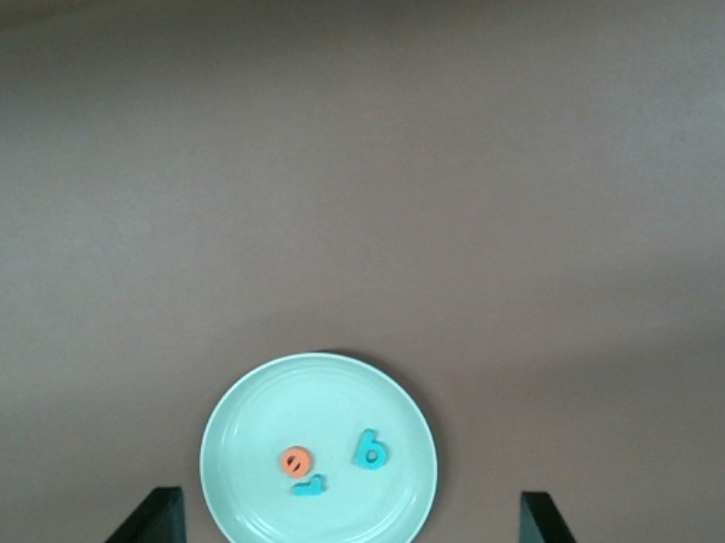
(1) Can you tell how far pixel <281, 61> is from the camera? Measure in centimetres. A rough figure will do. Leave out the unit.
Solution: 48
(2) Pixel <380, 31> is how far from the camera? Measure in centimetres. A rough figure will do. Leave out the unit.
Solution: 47
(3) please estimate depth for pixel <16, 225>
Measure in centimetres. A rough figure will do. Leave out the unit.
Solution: 51
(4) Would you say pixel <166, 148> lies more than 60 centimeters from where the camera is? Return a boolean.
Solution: false
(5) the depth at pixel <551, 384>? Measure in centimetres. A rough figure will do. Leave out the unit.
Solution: 48
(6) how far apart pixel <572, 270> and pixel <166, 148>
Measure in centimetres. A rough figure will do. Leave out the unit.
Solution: 36
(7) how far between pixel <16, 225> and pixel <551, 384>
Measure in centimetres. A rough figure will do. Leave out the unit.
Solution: 48
